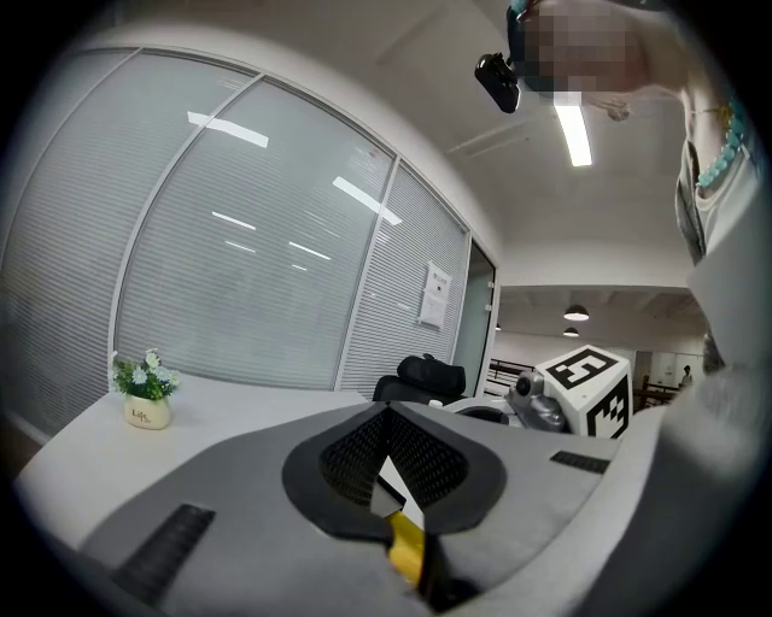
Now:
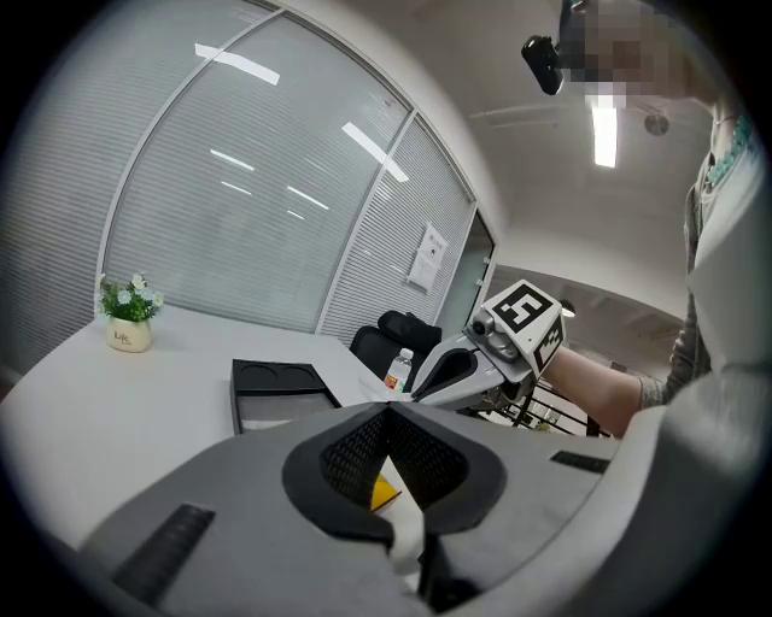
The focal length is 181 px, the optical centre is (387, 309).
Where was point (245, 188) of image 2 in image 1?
[248, 247]
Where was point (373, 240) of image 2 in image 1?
[380, 286]
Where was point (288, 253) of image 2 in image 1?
[299, 310]
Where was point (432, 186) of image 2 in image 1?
[427, 224]
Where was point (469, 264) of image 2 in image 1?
[475, 291]
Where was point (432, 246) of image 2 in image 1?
[437, 283]
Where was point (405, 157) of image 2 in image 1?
[396, 203]
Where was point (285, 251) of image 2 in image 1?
[295, 308]
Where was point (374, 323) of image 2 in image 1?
[393, 370]
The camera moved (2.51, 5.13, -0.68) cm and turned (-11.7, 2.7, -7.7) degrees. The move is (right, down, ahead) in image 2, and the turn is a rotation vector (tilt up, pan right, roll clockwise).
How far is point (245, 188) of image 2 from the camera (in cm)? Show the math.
In image 1: (248, 247)
Lens distortion: too large to triangulate
Estimated depth ≈ 58.0 cm
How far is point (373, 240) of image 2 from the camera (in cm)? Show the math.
In image 1: (380, 286)
Lens distortion: small
Corrected for the turn = (380, 286) rotated by (11.7, -2.7, 7.7) degrees = (377, 245)
Disparity in y = 245 - 240 = 5 px, too small to triangulate
Estimated depth ≈ 109.5 cm
